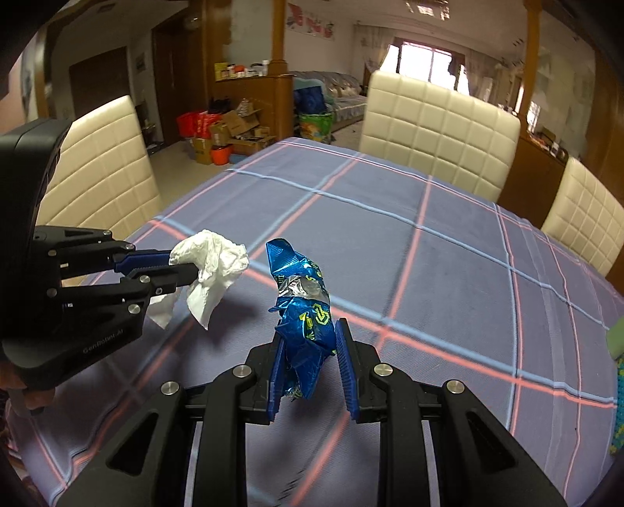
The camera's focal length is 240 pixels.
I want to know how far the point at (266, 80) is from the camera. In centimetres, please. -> approx. 165.5 centimetres
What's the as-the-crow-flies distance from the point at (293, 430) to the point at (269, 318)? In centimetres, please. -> approx. 9.4 centimetres
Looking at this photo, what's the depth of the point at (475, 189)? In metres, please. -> approx. 0.471 metres
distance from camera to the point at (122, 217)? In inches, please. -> approx. 19.1 inches
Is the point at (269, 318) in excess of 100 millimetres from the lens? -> yes
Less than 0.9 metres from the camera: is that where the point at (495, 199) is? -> yes
